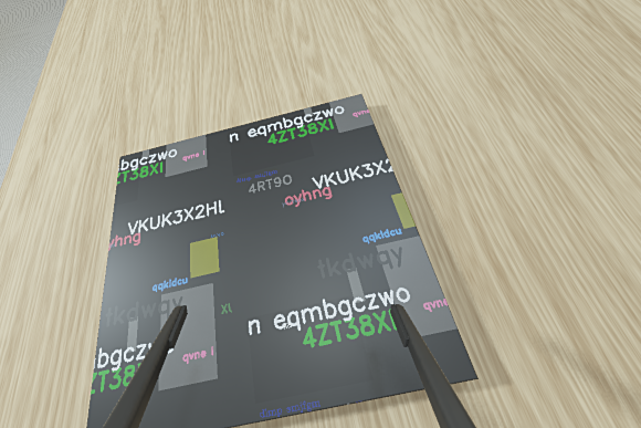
The box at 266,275 is on the left or the right of the end effector?
left

What's the sideways correction so the jaws line up with point 125,219? Roughly is fine.
14cm to the left

How much lateral travel brings the tool tip in line with point 620,277? Roughly is fine.
22cm to the right

L/R offset to point 45,304 from the tips? Roughly is fine.
21cm to the left

Find the distance between the box and the camera. Roughly is fine.
22cm

